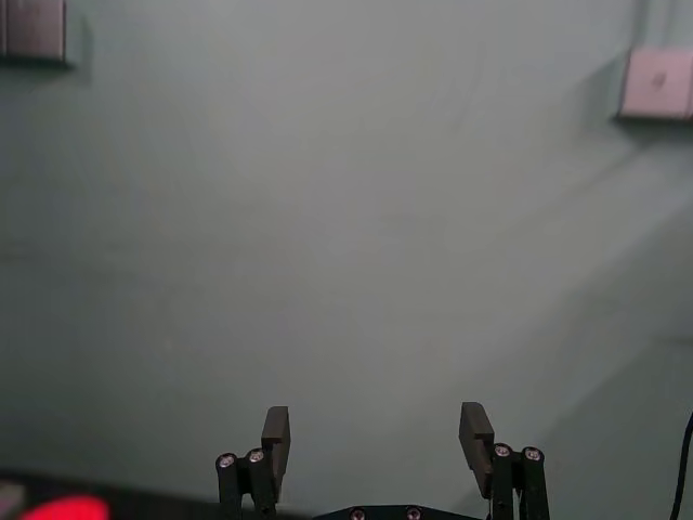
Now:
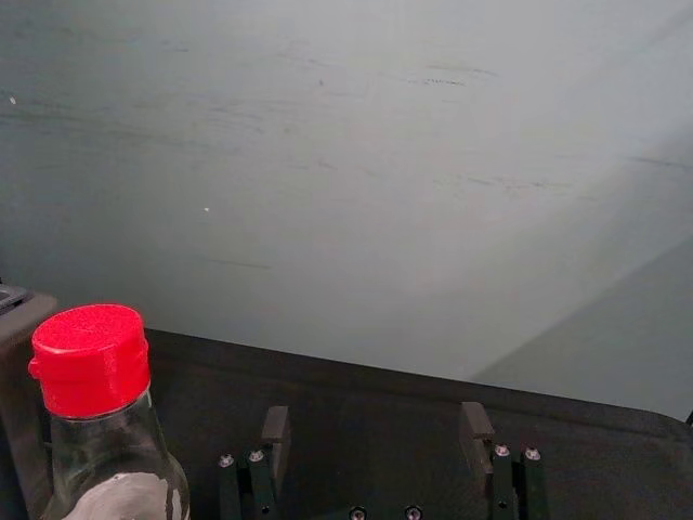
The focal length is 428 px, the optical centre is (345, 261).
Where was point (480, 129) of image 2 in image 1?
[428, 272]
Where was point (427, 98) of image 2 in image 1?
[379, 245]
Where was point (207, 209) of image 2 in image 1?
[170, 345]
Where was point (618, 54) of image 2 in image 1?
[537, 211]
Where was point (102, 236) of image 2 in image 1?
[57, 372]
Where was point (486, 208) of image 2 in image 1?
[439, 342]
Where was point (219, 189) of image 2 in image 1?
[183, 325]
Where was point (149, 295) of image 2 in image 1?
[100, 435]
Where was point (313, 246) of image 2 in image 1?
[275, 381]
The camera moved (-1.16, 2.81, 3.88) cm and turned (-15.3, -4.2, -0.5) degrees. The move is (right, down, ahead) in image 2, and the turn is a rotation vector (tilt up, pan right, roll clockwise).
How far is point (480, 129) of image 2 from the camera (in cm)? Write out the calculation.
Same point in image 1: (428, 272)
Lens distortion: small
Without the rotation = (428, 272) rotated by (15.3, 4.2, 0.5) degrees = (465, 156)
Disparity in y = 156 - 129 = 27 px
Pixels from centre = 156 - 261 = -105 px
Depth = (focal length × move down - pixels from centre × move ahead) / disparity = (428 × 2.81 - (-105) × 3.88) / 27 = (1202.68 - (-407.4)) / 27 = 1610.08 / 27 = 59.6 cm
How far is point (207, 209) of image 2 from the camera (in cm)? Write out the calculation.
Same point in image 1: (170, 345)
Lens distortion: small
Without the rotation = (170, 345) rotated by (15.3, 4.2, 0.5) degrees = (208, 228)
Disparity in y = 228 - 209 = 19 px
Pixels from centre = 228 - 261 = -33 px
Depth = (focal length × move down - pixels from centre × move ahead) / disparity = (428 × 2.81 - (-33) × 3.88) / 19 = (1202.68 - (-128.04)) / 19 = 1330.72 / 19 = 70.0 cm
